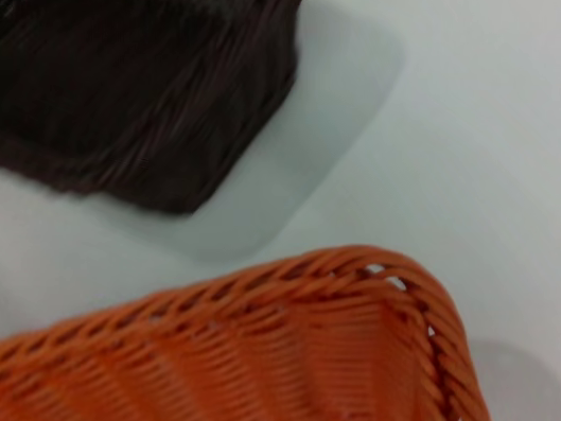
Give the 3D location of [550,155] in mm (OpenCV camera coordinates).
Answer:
(145, -30, 346)

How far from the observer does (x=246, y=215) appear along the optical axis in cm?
37.0

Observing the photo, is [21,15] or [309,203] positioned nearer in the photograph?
[309,203]

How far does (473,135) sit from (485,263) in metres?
0.081

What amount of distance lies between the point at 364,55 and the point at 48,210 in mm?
224

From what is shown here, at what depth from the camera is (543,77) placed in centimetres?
37.3

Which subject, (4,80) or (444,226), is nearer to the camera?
(444,226)

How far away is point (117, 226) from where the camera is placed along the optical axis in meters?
0.391

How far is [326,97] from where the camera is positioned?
40.3 centimetres

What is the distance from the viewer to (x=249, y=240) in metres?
0.362

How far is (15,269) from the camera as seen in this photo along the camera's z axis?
39.1 cm

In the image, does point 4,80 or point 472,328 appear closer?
point 472,328

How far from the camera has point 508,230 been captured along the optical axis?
32.9 cm

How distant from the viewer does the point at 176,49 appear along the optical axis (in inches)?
17.96

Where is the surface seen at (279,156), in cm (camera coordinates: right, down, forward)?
(-0.1, -3.3, 38.7)

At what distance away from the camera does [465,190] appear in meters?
0.346

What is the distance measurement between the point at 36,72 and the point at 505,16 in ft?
1.074

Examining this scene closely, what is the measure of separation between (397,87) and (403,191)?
7.6 centimetres

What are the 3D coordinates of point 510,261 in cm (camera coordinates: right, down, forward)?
(11.5, 2.5, 32.0)

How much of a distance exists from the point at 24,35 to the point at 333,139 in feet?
0.887

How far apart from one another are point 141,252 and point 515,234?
207 millimetres
